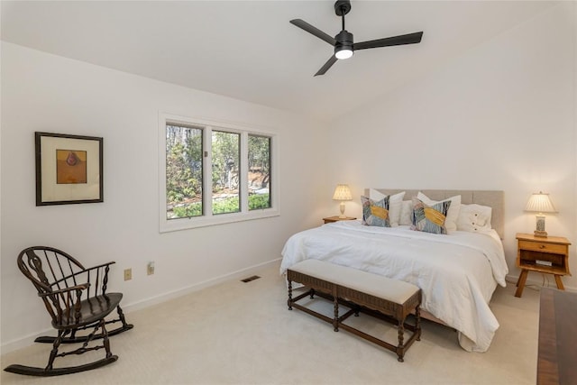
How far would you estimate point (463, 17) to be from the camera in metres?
3.16

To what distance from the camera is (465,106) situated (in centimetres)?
399

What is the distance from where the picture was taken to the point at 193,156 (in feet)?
11.6

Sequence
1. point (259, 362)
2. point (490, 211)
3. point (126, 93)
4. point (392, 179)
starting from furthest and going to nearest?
point (392, 179) → point (490, 211) → point (126, 93) → point (259, 362)

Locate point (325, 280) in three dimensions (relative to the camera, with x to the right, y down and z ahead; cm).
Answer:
(34, 80, 258)

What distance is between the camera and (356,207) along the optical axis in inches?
203

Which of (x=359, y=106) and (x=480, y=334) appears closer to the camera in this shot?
(x=480, y=334)

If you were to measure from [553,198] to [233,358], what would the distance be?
401 cm

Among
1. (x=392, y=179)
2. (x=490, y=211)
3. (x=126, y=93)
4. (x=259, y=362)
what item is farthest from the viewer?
(x=392, y=179)

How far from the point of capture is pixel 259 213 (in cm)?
422

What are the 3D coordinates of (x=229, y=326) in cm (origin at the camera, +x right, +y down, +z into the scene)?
(-54, 123, 262)

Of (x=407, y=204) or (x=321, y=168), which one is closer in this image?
(x=407, y=204)

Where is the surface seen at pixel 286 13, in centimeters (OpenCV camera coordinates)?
(-2, -164, 260)

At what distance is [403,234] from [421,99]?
2307mm

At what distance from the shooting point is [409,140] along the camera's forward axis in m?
4.52

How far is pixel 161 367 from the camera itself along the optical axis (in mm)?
2072

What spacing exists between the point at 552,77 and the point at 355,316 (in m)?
3.66

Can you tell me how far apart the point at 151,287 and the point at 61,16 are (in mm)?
2528

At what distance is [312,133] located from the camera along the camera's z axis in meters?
5.11

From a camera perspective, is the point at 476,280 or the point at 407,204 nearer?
the point at 476,280

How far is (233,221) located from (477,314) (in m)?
2.81

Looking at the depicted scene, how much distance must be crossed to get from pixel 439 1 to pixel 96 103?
3456mm

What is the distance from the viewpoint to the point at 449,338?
241 centimetres
